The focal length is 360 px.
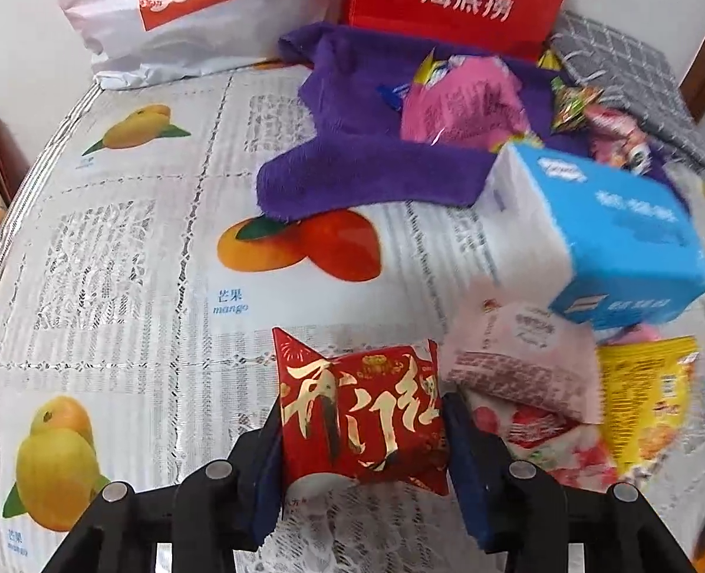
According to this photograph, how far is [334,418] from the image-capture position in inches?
3.39

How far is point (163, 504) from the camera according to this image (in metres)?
0.064

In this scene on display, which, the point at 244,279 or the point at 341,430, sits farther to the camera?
the point at 244,279

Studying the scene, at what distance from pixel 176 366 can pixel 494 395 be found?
5.31 inches

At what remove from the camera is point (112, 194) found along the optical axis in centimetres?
19.0

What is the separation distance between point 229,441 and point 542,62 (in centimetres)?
48.8

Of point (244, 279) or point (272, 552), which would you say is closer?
point (272, 552)

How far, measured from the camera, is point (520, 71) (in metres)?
0.321

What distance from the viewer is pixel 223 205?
193mm

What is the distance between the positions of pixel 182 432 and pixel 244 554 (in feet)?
0.180

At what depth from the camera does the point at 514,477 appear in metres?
0.065

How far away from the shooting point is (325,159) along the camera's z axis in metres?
0.182

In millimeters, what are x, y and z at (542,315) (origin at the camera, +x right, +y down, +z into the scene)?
(81, 11, 139)

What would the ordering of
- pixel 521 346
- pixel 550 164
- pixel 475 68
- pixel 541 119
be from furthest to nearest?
1. pixel 541 119
2. pixel 475 68
3. pixel 550 164
4. pixel 521 346

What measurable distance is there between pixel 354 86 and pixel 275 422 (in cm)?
27.6

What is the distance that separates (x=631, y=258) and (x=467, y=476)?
13.3 centimetres

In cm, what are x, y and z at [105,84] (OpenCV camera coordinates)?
(-25.6, -21.3, 26.5)

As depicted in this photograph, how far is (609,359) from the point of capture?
138mm

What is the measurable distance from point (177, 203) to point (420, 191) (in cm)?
14.1

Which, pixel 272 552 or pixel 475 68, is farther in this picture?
pixel 475 68

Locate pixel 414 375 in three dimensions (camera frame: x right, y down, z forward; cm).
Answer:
(1.7, 2.4, 9.5)

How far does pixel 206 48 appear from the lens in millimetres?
264

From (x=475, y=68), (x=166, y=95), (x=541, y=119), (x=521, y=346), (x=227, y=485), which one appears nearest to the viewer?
(x=227, y=485)
